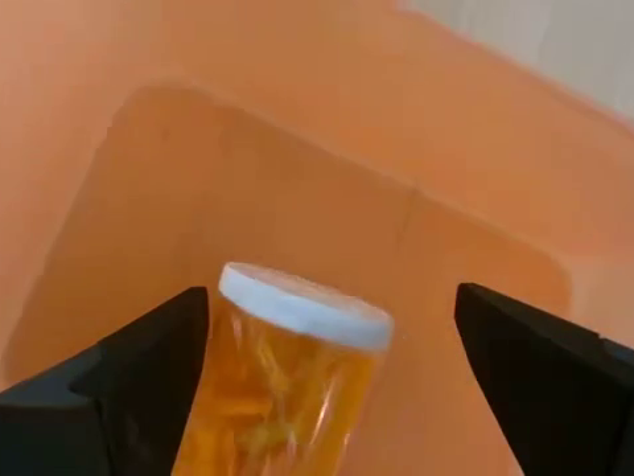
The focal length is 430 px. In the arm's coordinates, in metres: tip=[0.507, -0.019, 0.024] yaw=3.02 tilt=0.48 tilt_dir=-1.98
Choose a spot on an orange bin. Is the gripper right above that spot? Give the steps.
Orange bin: at (311, 198)
Spot straight below the gripper: (339, 310)
Gap right in the picture ≈ -0.003 m
Gap up in the picture ≈ 0.033 m
Picture right, in the arm's axes = (cos(yaw), sin(yaw)) = (cos(3.02), sin(3.02)) = (-0.993, 0.121)
Picture up, in the arm's axes = (-sin(yaw), cos(yaw)) = (-0.121, -0.993)
Move = gap right × picture right + gap up × picture up = -0.003 × (-0.993, 0.121) + 0.033 × (-0.121, -0.993) = (-0.001, -0.033) m
Goal = tip + move = (0.507, -0.019) + (-0.001, -0.033) = (0.506, -0.052) m
Distance to move = √((-0.001)² + (-0.033)²) = 0.033 m
Lined up (within 0.02 m)? 0.033 ≥ 0.02, so no
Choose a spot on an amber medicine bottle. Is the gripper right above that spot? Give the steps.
Amber medicine bottle: at (287, 370)
Spot straight below the gripper: (339, 310)
Gap right in the picture ≈ -0.013 m
Gap up in the picture ≈ -0.016 m
Picture right, in the arm's axes = (cos(yaw), sin(yaw)) = (cos(3.02), sin(3.02)) = (-0.993, 0.121)
Picture up, in the arm's axes = (-sin(yaw), cos(yaw)) = (-0.121, -0.993)
Move = gap right × picture right + gap up × picture up = -0.013 × (-0.993, 0.121) + (-0.016) × (-0.121, -0.993) = (0.015, 0.014) m
Goal = tip + move = (0.507, -0.019) + (0.015, 0.014) = (0.522, -0.005) m
Distance to move = √(0.015² + 0.014²) = 0.021 m
Lined up (within 0.02 m)? 0.021 ≥ 0.02, so no
